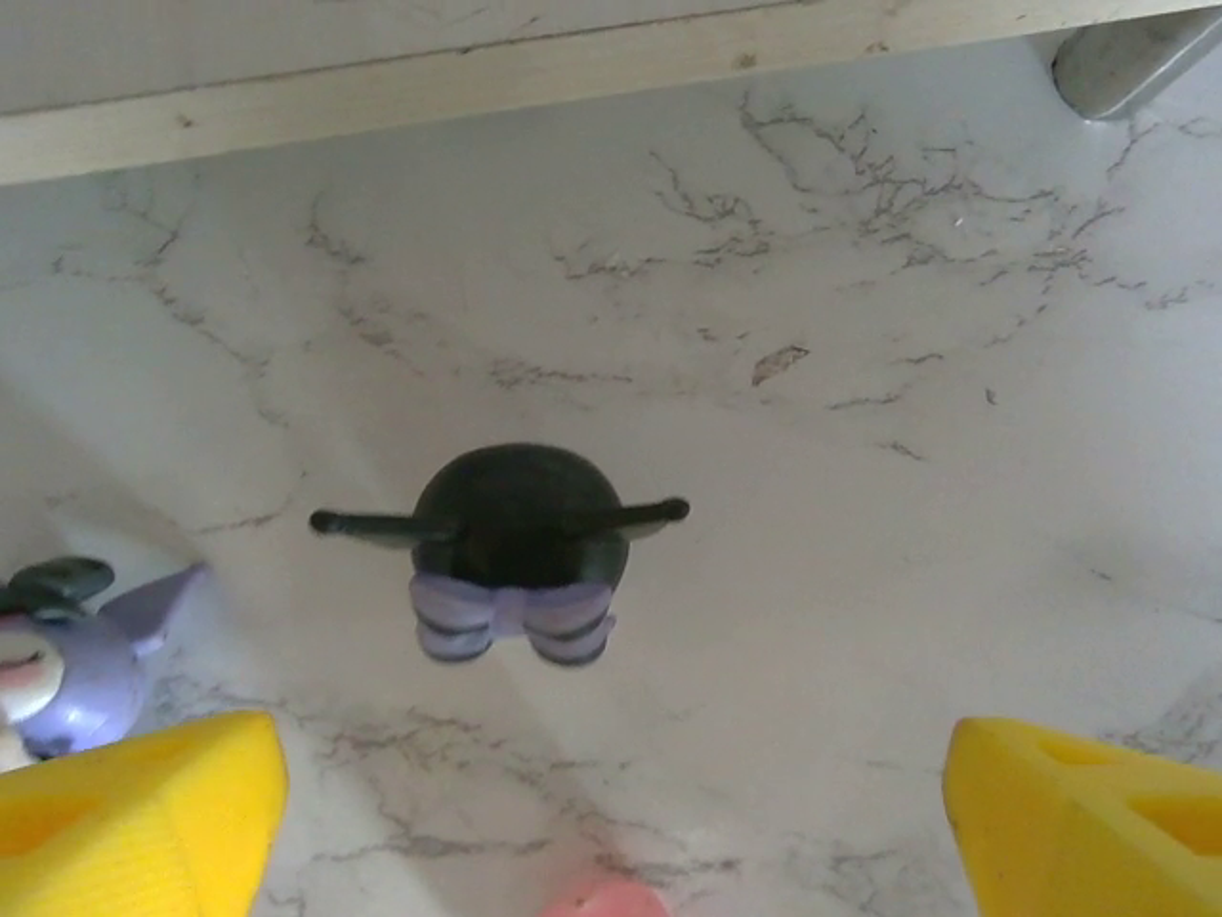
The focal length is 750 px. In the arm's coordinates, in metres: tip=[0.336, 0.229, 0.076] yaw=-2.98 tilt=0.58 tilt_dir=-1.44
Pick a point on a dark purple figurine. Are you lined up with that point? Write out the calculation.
Dark purple figurine: at (73, 682)
Going straight down, the gripper lands at: (610, 684)
Gap right in the picture ≈ -0.092 m
Gap up in the picture ≈ 0.004 m
Picture right, in the arm's axes = (cos(yaw), sin(yaw)) = (cos(-2.98), sin(-2.98)) = (-0.987, -0.161)
Picture up, in the arm's axes = (-sin(yaw), cos(yaw)) = (0.161, -0.987)
Move = gap right · picture right + gap up · picture up = -0.092 · (-0.987, -0.161) + 0.004 · (0.161, -0.987) = (0.091, 0.011) m
New position = tip + move = (0.336, 0.229) + (0.091, 0.011) = (0.427, 0.240) m
Length of the move = √(0.091² + 0.011²) = 0.092 m
Lined up (within 0.02 m)? 0.092 ≥ 0.02, so no
